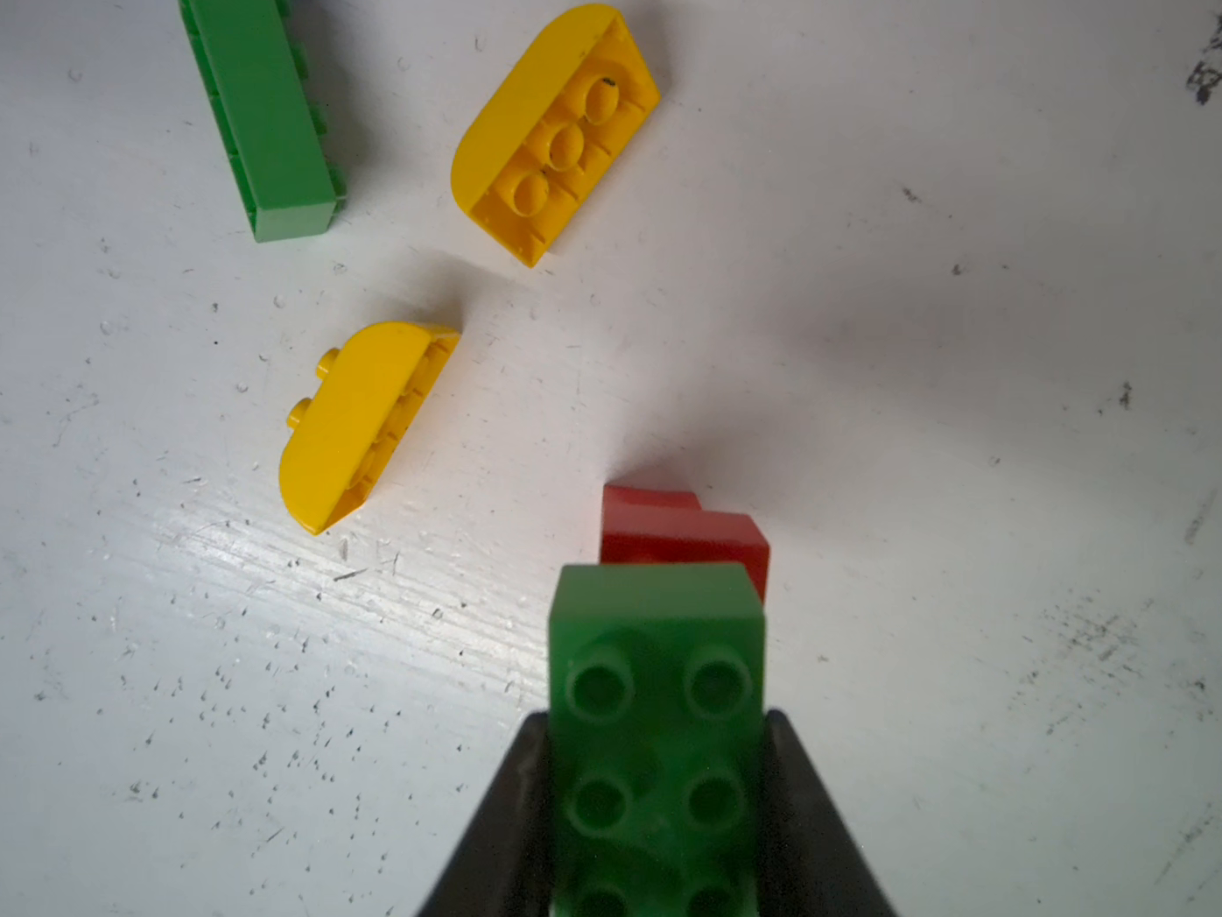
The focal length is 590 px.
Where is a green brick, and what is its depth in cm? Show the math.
Location: (656, 633)
Edge pixels: (551, 750), (758, 750)
Span in pixels = 758 − 551 = 207 px
Actual span ≈ 2.9 cm
Distance from the camera = focal length × actual span ÷ span in pixels = 590 × 2.9 ÷ 207 = 8.3 cm
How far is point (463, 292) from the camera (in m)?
0.193
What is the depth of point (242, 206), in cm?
17.6
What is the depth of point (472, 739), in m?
0.210
